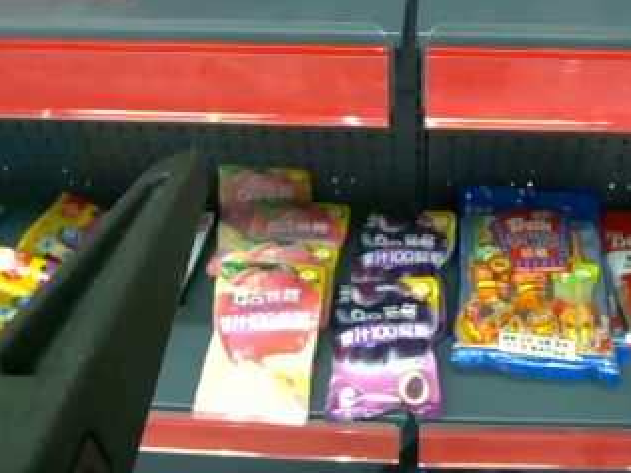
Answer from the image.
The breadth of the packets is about 15.1 cm.
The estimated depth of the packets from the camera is 67.2 cm.
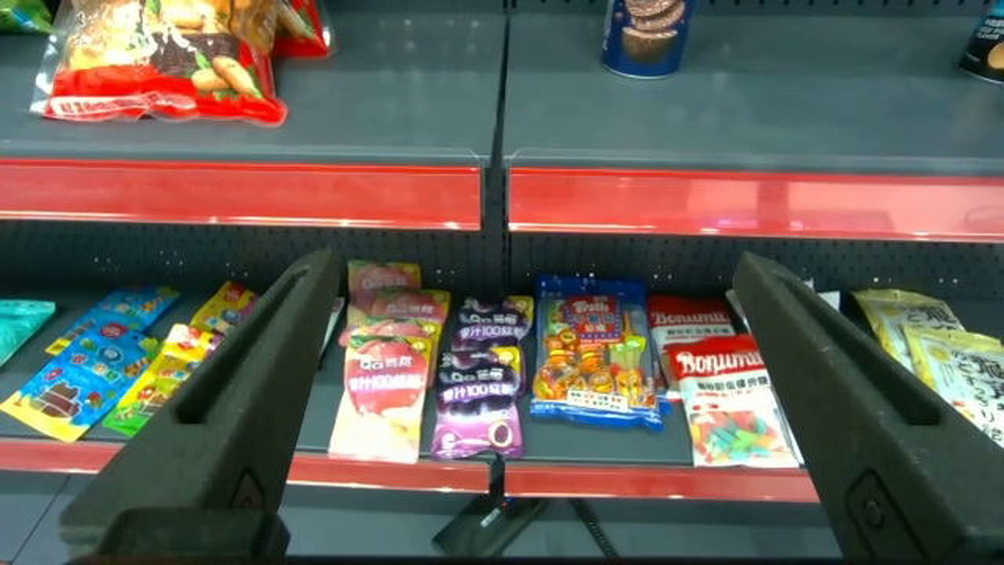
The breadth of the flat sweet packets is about 14.9 cm.
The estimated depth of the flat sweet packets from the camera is 67.2 cm.
